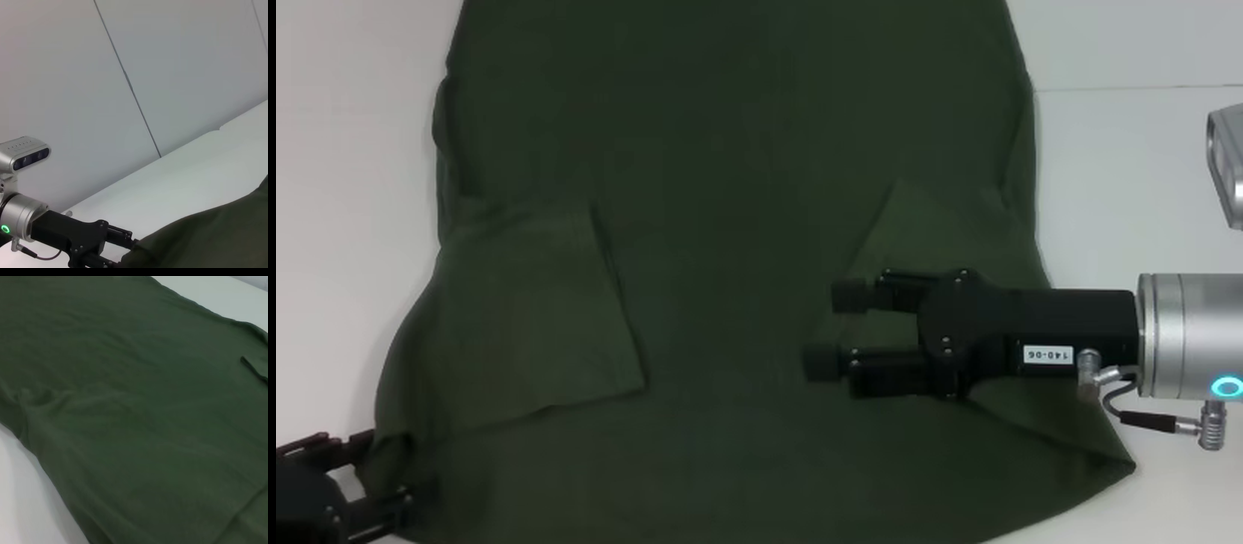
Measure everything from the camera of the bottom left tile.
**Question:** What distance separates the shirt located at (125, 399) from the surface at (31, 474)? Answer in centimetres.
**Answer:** About 14.1 cm apart.

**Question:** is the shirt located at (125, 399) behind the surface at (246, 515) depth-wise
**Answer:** yes

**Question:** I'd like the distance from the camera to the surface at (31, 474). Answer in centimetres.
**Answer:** It's roughly 27.2 cm from the lens.

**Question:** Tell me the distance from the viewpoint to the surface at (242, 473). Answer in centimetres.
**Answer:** The surface at (242, 473) sits about 31.8 cm away.

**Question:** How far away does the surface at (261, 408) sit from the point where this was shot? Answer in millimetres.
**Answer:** It's about 427 mm away.

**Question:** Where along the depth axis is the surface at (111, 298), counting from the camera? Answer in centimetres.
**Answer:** Roughly 67.7 cm.

